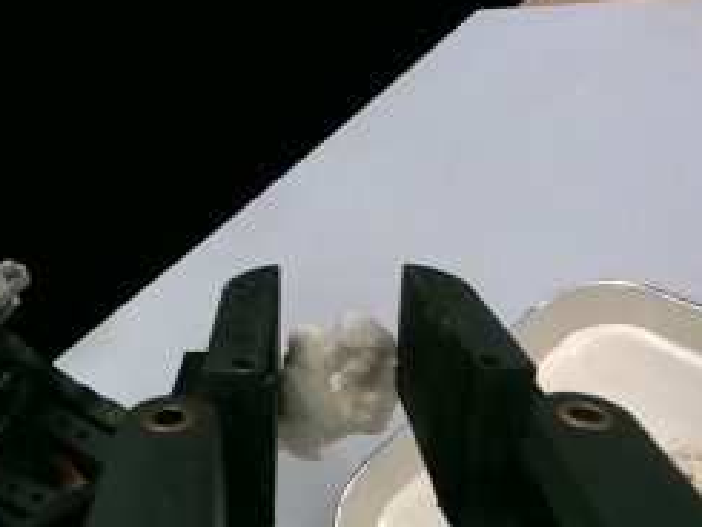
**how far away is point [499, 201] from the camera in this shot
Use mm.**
Its depth is about 357 mm.

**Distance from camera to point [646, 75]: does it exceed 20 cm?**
yes

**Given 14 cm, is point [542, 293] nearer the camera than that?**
no

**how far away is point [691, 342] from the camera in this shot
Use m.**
Around 0.226 m.

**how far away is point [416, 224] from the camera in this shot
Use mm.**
383 mm or so.

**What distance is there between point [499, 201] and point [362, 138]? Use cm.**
They're about 19.5 cm apart.

